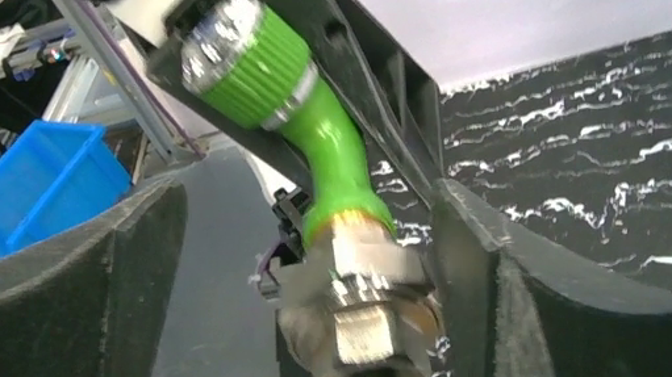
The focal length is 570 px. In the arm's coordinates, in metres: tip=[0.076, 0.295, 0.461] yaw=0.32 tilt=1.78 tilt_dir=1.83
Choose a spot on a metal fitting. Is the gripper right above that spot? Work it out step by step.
Metal fitting: at (359, 308)
Where the gripper would land: (321, 227)
Gap right in the image ~ 0.010 m
Gap up in the image ~ -0.028 m
Image right, in the arm's axes = (cos(yaw), sin(yaw)) = (cos(0.32), sin(0.32)) = (0.949, 0.315)
Image up, in the arm's axes = (-sin(yaw), cos(yaw)) = (-0.315, 0.949)
Move = gap right * image right + gap up * image up = 0.010 * (0.949, 0.315) + (-0.028) * (-0.315, 0.949) = (0.018, -0.023) m
Goal = tip + move = (0.076, 0.295) + (0.018, -0.023) = (0.094, 0.272) m
Distance to move = sqrt(0.018**2 + (-0.023)**2) = 0.029 m
Lined up (within 0.02 m)? 0.029 >= 0.02, so no
